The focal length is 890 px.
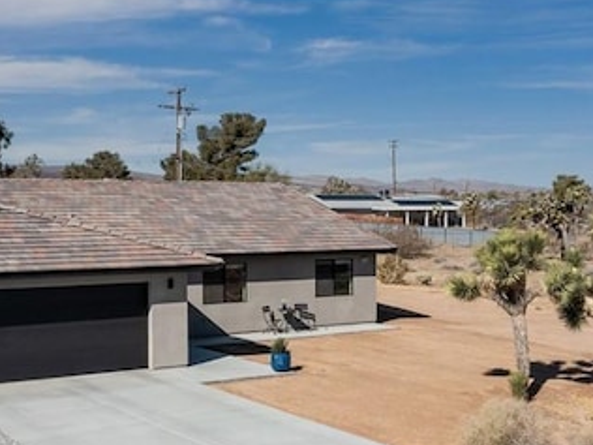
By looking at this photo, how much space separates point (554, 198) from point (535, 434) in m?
53.0

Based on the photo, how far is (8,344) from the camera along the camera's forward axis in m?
20.4

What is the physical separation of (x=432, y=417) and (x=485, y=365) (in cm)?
680

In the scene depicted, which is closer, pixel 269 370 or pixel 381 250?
pixel 269 370

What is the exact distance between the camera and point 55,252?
2125cm

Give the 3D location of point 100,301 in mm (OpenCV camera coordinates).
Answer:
(-4884, 1960, 21904)

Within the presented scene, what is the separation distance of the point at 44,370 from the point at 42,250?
2.88 metres

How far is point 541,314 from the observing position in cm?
3740

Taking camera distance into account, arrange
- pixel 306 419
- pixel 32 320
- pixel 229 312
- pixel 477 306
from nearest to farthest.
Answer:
pixel 306 419 < pixel 32 320 < pixel 229 312 < pixel 477 306

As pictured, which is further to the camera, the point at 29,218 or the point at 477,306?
the point at 477,306

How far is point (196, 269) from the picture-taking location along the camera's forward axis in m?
22.7

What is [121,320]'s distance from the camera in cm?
2217

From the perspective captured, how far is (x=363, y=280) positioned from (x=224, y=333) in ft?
19.6

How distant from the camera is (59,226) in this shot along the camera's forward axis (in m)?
22.9

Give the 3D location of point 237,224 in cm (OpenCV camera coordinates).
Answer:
(-203, 7, 3050)

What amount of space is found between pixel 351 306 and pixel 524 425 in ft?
49.7

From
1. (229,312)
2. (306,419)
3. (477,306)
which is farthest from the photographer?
(477,306)

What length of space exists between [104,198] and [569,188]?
43.4 metres

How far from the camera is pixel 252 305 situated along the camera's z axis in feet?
94.9

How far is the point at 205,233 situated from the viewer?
28.9 m

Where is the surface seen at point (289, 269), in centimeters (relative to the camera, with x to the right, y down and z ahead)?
(-23, 157, 2975)

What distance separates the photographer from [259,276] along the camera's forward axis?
2907cm

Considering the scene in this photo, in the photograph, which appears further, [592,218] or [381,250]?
[381,250]
